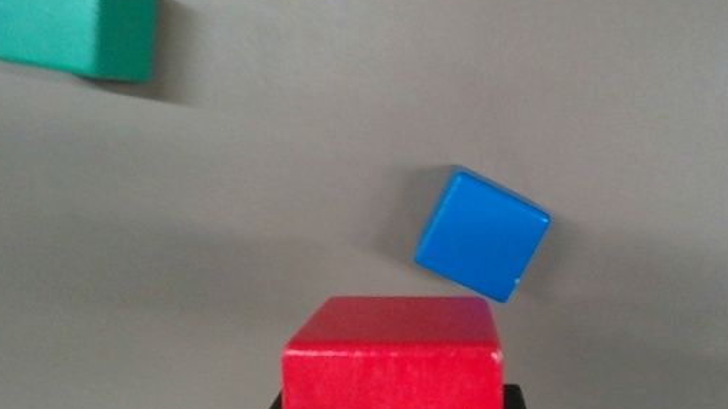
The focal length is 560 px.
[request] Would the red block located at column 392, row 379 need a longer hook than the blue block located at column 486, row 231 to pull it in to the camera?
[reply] no
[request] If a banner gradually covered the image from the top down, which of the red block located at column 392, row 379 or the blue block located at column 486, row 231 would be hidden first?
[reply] the blue block
